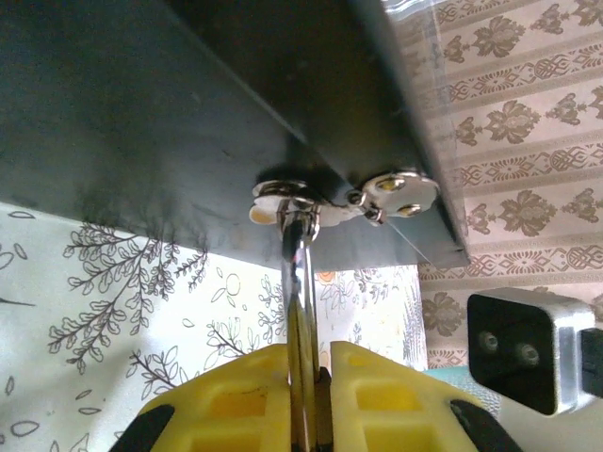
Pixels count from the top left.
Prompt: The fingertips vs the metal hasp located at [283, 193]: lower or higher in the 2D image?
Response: lower

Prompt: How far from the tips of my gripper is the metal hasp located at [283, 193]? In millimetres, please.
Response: ~49 millimetres

